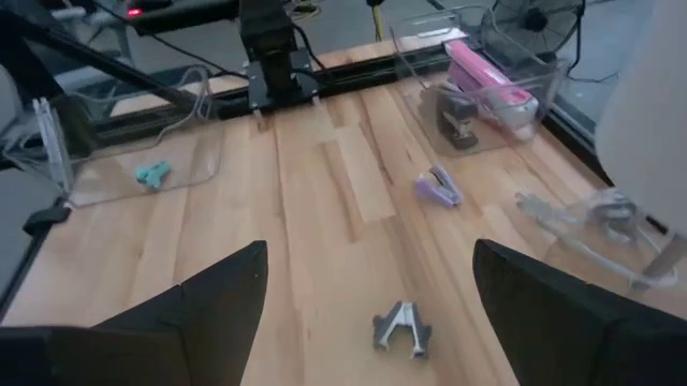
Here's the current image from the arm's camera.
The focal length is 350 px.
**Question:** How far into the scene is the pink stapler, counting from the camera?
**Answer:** 44.7 cm

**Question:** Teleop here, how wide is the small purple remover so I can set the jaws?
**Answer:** 3.8 cm

